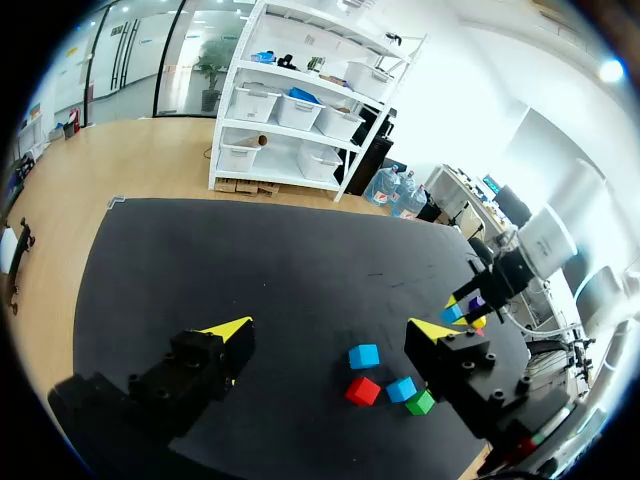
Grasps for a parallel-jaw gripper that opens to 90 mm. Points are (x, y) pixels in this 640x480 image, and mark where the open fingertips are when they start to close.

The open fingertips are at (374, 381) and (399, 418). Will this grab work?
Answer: No

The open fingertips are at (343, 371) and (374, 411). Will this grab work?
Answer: Yes

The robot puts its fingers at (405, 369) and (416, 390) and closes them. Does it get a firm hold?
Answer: No

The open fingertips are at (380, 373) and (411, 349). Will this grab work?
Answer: No

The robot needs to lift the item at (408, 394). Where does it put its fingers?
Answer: [[396, 411], [397, 370]]

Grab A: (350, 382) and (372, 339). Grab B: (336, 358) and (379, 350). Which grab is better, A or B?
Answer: B

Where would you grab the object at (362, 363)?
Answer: [[338, 344], [381, 367]]

